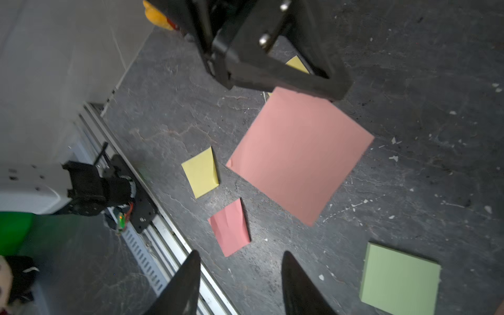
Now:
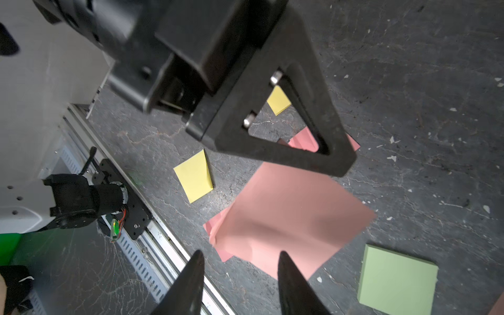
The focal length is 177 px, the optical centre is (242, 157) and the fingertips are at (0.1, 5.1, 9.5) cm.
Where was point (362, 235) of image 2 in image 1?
[364, 233]
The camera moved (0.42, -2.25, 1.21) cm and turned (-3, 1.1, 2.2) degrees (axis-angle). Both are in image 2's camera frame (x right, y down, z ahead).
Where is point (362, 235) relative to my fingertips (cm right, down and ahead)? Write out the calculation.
In image 1: (364, 233)
Lens distortion: small
With the camera's turn undone = (364, 233) rotated by (3, -1.1, -2.2) degrees = (359, 217)
Disparity in y = 217 - 235 = -18 px
Pixels from centre = 217 - 157 = 60 px
Depth = (focal length × move down - pixels from centre × move ahead) / disparity = (177 × (-2.25) - 60 × 1.21) / (-18) = (-398.25 - 72.6) / (-18) = -470.85 / (-18) = 26.2 cm
Right of the camera ≈ 17.8 cm
Down from the camera ≈ 10.8 cm
From the fingertips = (right, down, depth) - fingertips = (17.8, 10.8, 26.2) - (0.1, 5.1, 9.5) = (17.7, 5.7, 16.7) cm
Between the fingers? no
